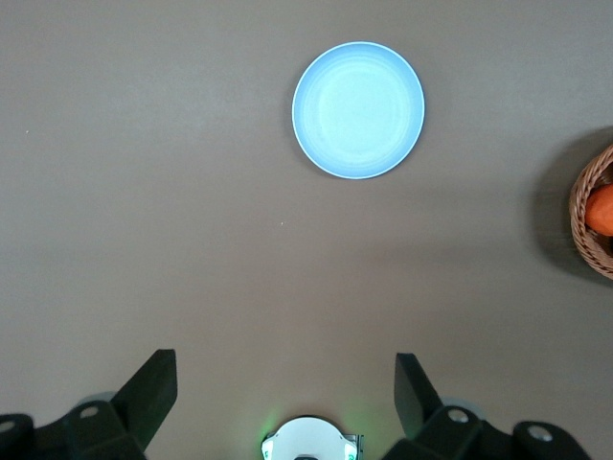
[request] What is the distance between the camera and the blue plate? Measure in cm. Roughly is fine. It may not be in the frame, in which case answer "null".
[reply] 57
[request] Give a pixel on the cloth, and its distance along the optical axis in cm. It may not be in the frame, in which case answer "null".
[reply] null
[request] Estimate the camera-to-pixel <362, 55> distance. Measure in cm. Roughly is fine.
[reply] 55
